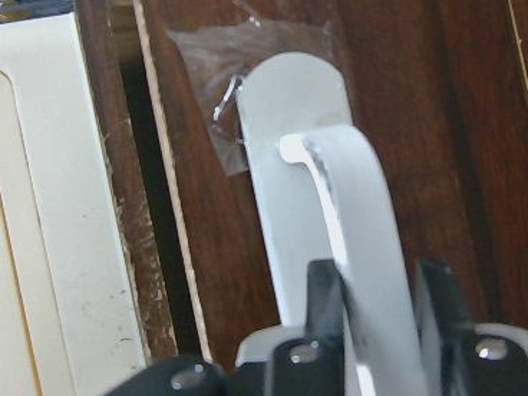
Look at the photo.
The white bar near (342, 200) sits 2.7 centimeters from the gripper's fingertips.
